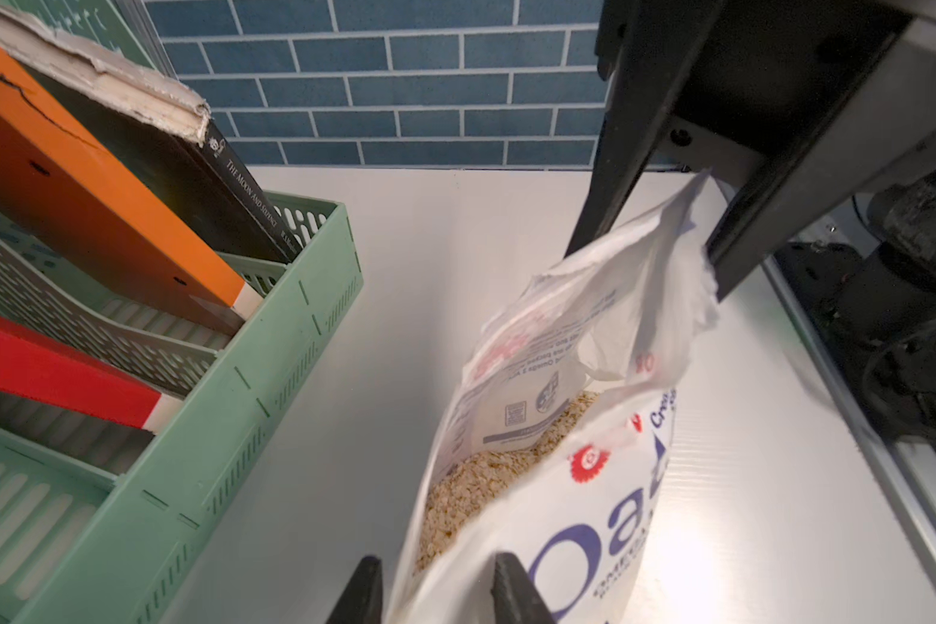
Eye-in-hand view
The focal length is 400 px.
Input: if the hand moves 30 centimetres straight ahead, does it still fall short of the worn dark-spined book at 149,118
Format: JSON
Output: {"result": false}
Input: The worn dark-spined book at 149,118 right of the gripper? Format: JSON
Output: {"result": false}
